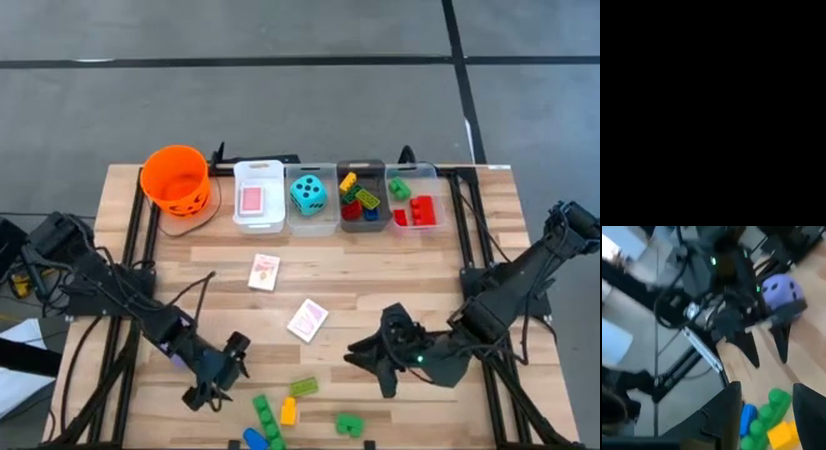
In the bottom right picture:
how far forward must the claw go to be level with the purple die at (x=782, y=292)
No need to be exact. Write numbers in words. Fifteen inches
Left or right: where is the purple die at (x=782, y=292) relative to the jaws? Right
